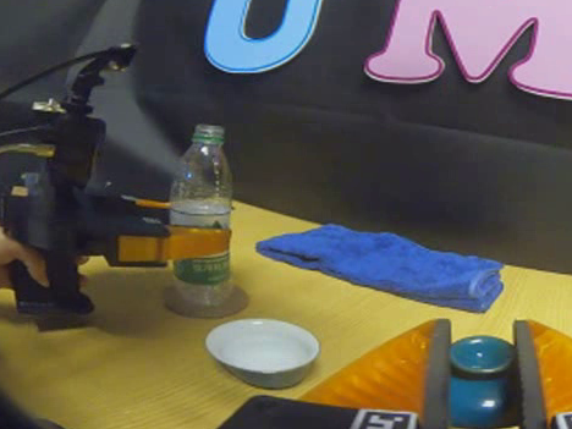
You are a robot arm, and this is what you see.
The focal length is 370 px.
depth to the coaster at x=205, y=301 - 39 centimeters
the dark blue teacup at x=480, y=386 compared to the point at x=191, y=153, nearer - The dark blue teacup at x=480, y=386
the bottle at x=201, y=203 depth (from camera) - 35 centimeters
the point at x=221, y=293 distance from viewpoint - 40 centimeters
